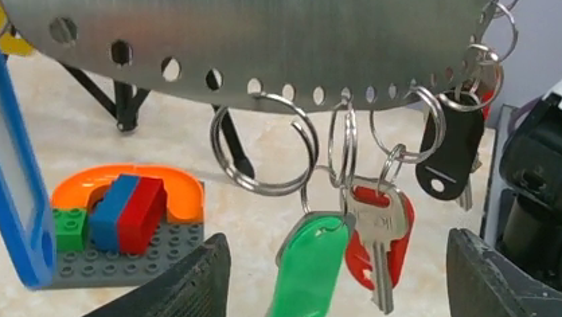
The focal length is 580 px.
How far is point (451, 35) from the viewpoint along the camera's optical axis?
150 mm

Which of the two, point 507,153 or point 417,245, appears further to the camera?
point 417,245

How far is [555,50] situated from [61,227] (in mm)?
590

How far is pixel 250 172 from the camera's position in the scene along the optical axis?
589 mm

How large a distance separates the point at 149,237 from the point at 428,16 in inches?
15.62

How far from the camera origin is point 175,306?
0.314 feet

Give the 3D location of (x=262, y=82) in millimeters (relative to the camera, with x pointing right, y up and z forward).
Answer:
(-3, 15, 120)

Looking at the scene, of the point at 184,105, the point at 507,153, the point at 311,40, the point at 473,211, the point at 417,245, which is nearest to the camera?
the point at 311,40

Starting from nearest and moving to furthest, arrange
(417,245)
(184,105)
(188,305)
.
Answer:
1. (188,305)
2. (417,245)
3. (184,105)

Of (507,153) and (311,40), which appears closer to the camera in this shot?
(311,40)

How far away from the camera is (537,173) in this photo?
1.413 ft

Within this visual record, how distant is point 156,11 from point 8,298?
1.365ft

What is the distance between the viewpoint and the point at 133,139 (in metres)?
0.65

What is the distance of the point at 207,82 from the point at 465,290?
0.228ft

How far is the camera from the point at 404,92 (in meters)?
0.14

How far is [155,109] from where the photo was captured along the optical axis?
70.9cm

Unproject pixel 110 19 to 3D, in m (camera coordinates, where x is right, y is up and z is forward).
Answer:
(-0.028, 0.023, 0.102)

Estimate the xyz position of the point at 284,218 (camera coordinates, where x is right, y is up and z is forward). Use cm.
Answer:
(0.4, -5.7, 55.3)

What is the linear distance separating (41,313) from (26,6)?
1.315 ft

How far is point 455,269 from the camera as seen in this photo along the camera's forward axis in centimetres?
13.3

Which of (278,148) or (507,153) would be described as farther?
(278,148)

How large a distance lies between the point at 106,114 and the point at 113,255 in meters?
0.25

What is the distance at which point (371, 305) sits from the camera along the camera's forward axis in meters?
0.47
